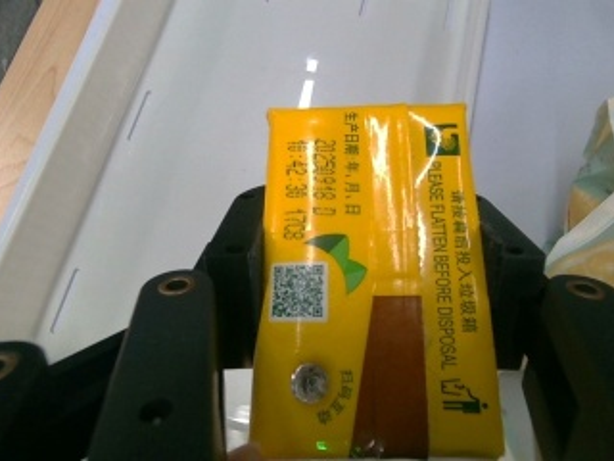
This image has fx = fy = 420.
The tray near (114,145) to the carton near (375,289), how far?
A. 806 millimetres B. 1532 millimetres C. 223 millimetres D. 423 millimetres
C. 223 millimetres
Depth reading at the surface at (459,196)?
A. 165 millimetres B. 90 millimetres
B. 90 millimetres
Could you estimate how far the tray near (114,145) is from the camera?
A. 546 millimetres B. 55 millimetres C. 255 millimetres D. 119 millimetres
C. 255 millimetres
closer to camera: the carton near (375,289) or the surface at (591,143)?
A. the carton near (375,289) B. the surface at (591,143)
A. the carton near (375,289)
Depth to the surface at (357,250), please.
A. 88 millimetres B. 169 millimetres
A. 88 millimetres
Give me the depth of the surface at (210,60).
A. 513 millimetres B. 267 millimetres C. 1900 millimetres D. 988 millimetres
B. 267 millimetres
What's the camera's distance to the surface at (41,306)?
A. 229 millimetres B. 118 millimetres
A. 229 millimetres
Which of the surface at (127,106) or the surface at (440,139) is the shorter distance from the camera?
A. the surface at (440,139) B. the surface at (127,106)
A. the surface at (440,139)
